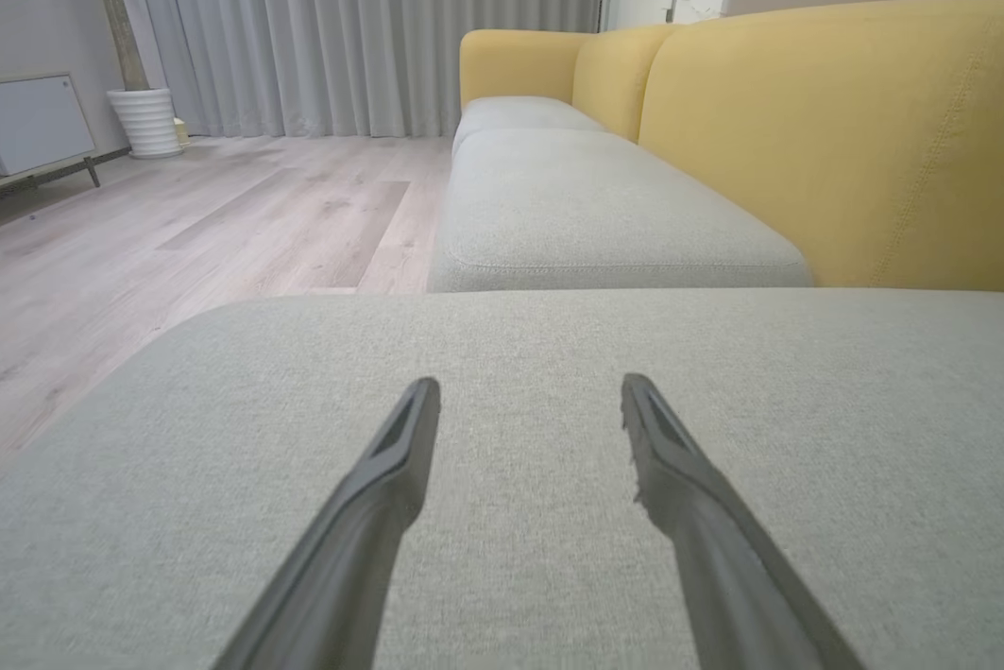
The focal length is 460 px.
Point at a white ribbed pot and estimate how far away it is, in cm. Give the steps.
Pixel: (143, 106)
Edges: (124, 127), (174, 116)
Span in the image = √((174 − 124)² + (127 − 116)²) = 51 px
Real span ≈ 27.8 cm
Depth = focal length × real span ÷ span in the image = 460 × 27.8 ÷ 51 = 250.7 cm
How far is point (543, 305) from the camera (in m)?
0.434
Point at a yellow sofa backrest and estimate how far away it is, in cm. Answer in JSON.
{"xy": [907, 125], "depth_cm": 55.9}
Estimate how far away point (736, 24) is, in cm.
102.3
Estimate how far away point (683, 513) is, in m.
0.075
